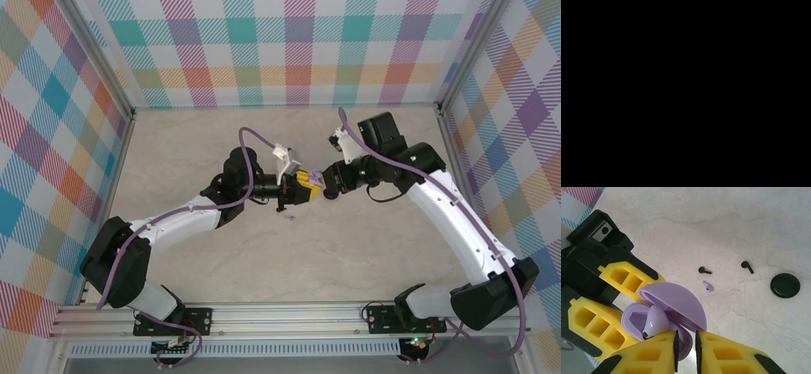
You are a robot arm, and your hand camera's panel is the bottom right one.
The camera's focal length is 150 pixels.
Query: How much lateral travel brings the tool tip in line with the black case at (784, 285)? No need to be exact.
Result: Right by 0.19 metres
Query: Along the gripper's pointing direction, would the black case at (784, 285) lie beyond a 0.1 metres advance? Write 1 for yes and 0 for no.
Result: 1
